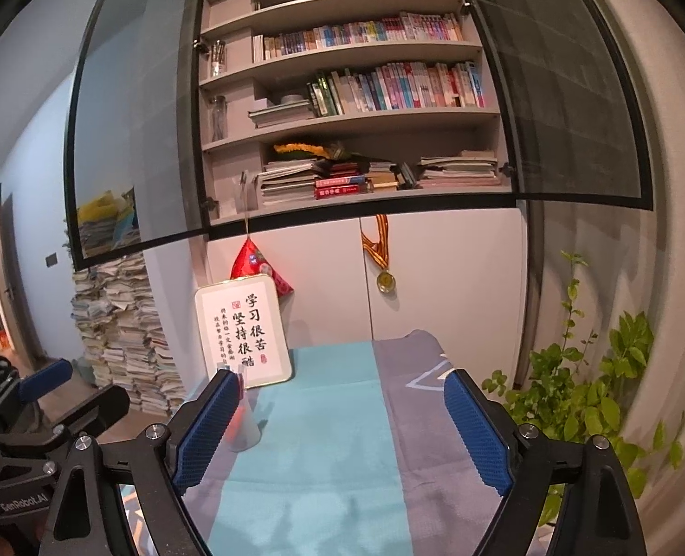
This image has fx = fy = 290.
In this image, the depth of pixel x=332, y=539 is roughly 23 cm.
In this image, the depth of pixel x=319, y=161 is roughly 90 cm.
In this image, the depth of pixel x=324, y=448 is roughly 39 cm.
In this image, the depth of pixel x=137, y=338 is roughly 107 cm.
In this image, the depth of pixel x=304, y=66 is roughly 81 cm.
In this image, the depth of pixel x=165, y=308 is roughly 89 cm.
